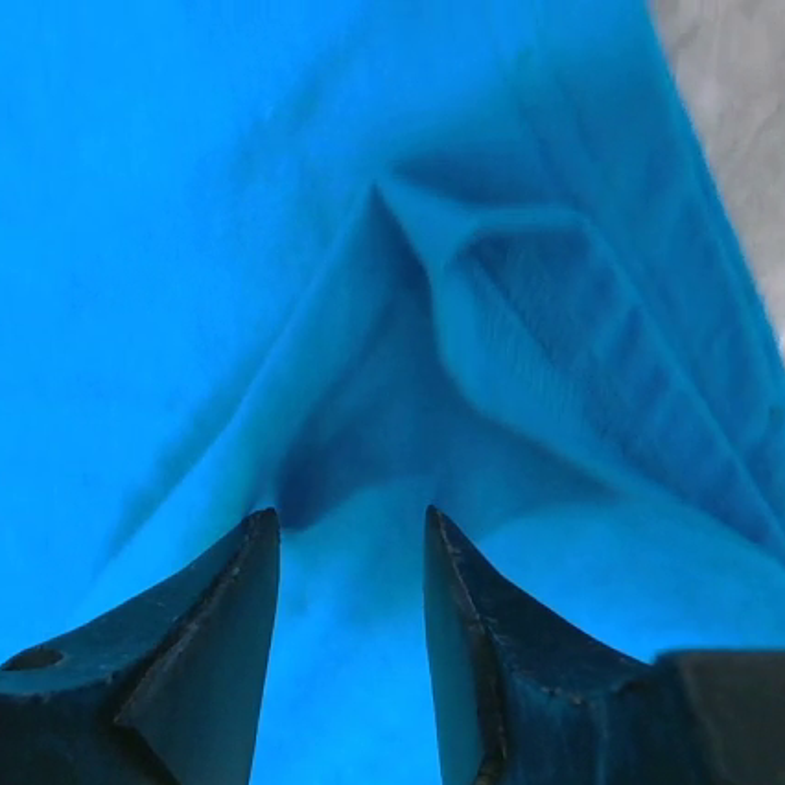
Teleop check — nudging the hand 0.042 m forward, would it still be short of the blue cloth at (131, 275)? nope
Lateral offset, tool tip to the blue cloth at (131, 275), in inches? Maybe 1.6 in left.
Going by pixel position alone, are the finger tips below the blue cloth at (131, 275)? Yep.
